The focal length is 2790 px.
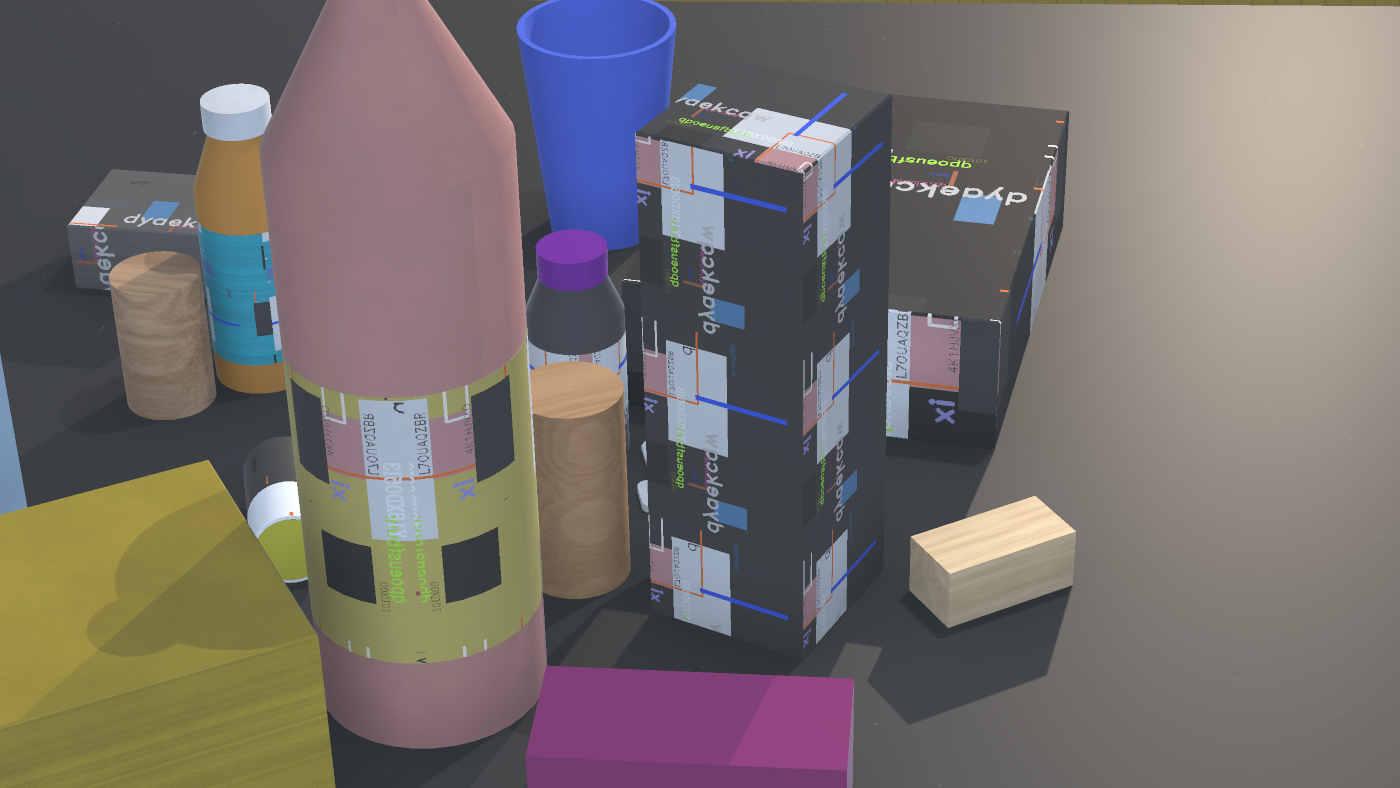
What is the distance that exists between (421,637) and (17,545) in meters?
0.149

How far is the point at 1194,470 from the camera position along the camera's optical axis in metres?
1.197

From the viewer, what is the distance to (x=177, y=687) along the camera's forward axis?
3.095ft

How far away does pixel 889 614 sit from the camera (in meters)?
1.114

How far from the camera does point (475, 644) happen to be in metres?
1.029

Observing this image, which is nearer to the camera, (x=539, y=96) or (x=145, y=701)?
(x=145, y=701)

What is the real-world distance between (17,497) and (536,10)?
1.335ft

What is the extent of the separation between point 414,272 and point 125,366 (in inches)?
13.46

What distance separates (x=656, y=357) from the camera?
1.052 meters

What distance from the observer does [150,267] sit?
1235mm

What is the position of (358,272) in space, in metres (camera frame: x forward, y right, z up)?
(0.941, -0.115, 0.041)

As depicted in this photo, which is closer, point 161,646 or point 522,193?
point 161,646

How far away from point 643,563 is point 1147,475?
223mm

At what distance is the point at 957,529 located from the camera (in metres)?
1.117

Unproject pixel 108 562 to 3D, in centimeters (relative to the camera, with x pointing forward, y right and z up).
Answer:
(99.8, -21.1, -6.0)

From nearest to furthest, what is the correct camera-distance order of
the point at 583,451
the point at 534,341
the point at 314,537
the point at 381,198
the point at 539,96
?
the point at 381,198 < the point at 314,537 < the point at 583,451 < the point at 534,341 < the point at 539,96

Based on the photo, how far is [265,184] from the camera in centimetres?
95.3
